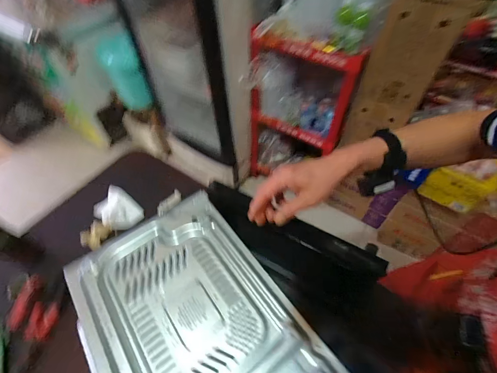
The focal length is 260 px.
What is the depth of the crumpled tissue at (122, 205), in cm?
73.8
